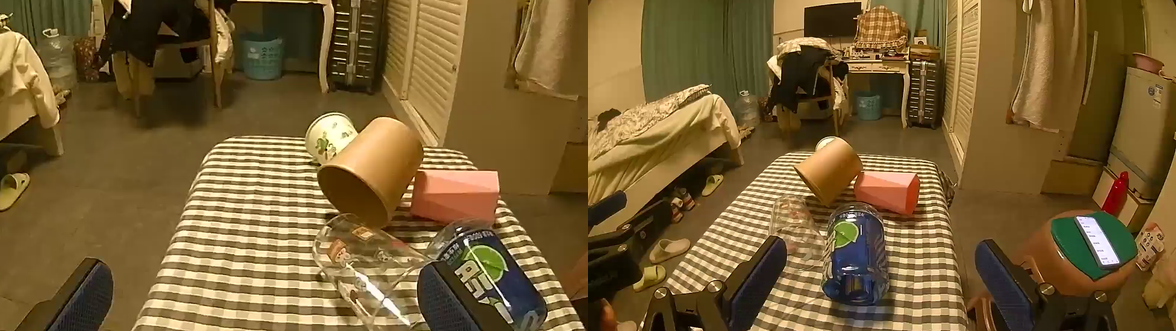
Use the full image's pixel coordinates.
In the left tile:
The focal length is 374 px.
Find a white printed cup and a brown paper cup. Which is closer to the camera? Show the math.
White printed cup: pixel (331, 136), depth ≈ 44.9 cm
Brown paper cup: pixel (371, 169), depth ≈ 33.4 cm
Depths: 33.4 < 44.9
Answer: brown paper cup
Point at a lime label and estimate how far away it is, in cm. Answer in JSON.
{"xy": [495, 272], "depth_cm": 22.4}
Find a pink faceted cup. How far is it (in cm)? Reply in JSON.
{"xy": [456, 194], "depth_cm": 35.2}
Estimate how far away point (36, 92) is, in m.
1.308
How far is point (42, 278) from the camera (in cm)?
91.1
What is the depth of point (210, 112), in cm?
204.7
